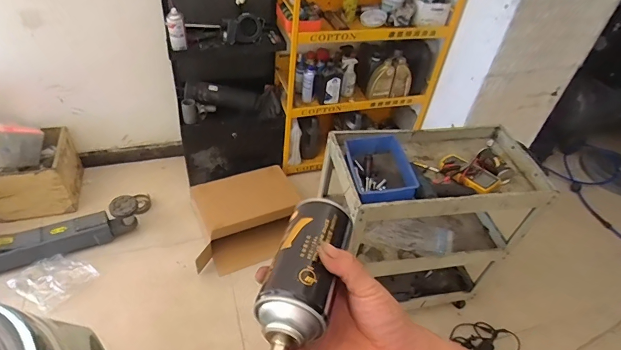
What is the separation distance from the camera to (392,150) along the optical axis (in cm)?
124.9

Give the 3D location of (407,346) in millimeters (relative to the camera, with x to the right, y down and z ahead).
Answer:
(84, 149, 337)

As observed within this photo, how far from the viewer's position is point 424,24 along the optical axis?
1865 millimetres

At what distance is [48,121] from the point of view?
1.93 metres

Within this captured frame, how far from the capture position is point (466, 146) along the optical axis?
1.44 meters

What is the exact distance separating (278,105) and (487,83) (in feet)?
3.47

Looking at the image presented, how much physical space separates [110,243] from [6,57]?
91.6 centimetres

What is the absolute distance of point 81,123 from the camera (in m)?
1.97

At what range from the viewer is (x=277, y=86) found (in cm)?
204.7

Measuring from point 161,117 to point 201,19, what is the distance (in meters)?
0.58

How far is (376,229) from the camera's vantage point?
1.49 m

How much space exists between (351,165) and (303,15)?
32.46 inches

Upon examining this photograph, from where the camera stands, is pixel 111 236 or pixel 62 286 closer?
pixel 62 286

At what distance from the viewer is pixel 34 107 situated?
73.28 inches

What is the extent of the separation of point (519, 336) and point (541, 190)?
30.32 inches

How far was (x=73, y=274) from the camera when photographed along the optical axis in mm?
1650

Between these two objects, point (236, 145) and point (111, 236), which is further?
point (236, 145)

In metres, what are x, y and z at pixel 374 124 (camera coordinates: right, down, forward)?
(0.432, -0.340, 2.633)

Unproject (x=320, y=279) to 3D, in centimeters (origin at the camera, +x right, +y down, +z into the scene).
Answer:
(0.9, 9.0, 33.6)

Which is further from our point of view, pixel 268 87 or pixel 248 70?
pixel 268 87

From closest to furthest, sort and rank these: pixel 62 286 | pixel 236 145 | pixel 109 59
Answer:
pixel 62 286 → pixel 109 59 → pixel 236 145

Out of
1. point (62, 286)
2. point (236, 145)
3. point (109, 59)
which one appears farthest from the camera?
point (236, 145)

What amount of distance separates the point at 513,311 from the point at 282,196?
120.0 cm
